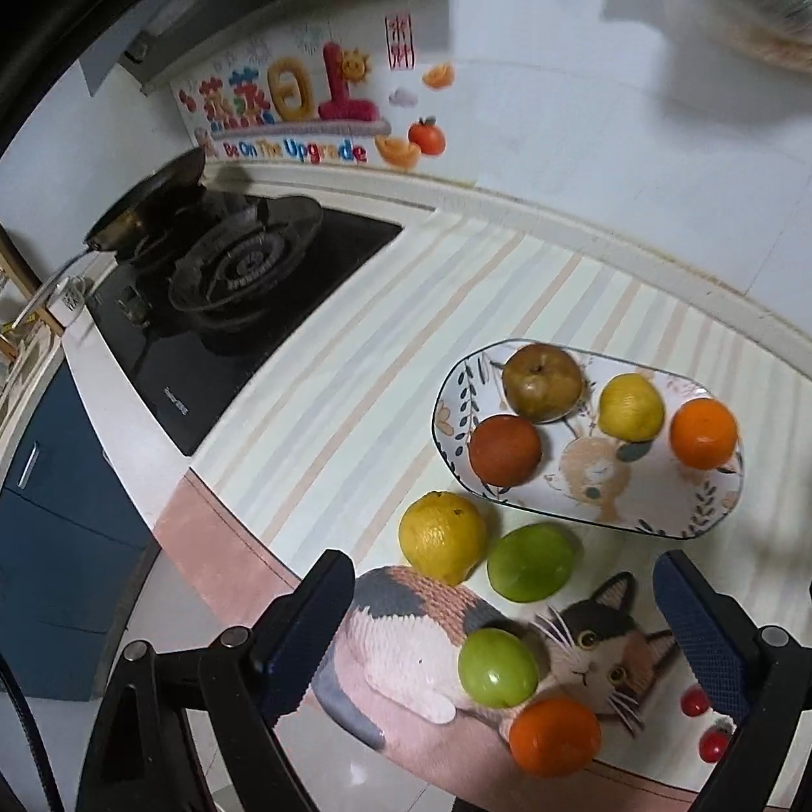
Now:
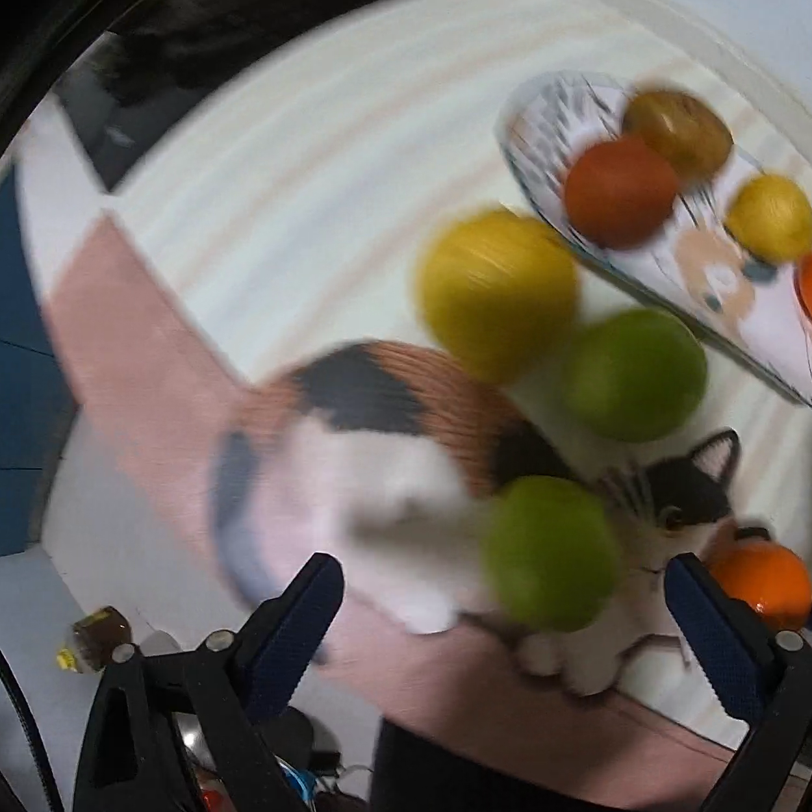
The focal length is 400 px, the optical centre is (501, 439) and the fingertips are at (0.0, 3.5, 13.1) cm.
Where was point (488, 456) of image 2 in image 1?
[458, 621]
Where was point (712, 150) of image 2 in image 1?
[560, 394]
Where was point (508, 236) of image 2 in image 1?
[436, 517]
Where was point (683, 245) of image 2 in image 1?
[565, 458]
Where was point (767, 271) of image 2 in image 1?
[640, 446]
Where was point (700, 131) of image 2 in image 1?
[548, 386]
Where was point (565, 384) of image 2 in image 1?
[492, 577]
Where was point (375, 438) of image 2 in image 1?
[399, 619]
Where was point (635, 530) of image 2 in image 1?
[562, 649]
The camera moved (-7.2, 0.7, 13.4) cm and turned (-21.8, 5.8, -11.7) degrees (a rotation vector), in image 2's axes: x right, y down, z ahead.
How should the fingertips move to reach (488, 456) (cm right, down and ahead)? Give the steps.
Match in image 1: (458, 621)
Lens distortion: too large to triangulate
Depth ≈ 17.3 cm
Right of the camera = (x - centre x) × depth / focal length = (488 - 501) × 17.3 / 400 = -0.6 cm
Down from the camera = (y - centre y) × depth / focal length = (456 - 439) × 17.3 / 400 = 0.7 cm
From the fingertips = (right, down, depth) - fingertips = (-0.6, 0.7, 17.3) - (0.0, 3.5, 13.1) = (-0.6, -2.8, 4.2) cm
Between the fingers? no
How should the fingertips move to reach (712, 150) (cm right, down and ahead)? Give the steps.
Match in image 1: (560, 394)
Lens distortion: too large to triangulate
Depth ≈ 14.0 cm
Right of the camera ≈ 10.7 cm
Down from the camera ≈ -14.6 cm
From the fingertips = (right, down, depth) - fingertips = (10.7, -14.6, 14.0) - (0.0, 3.5, 13.1) = (10.7, -18.1, 0.9) cm
Between the fingers? no
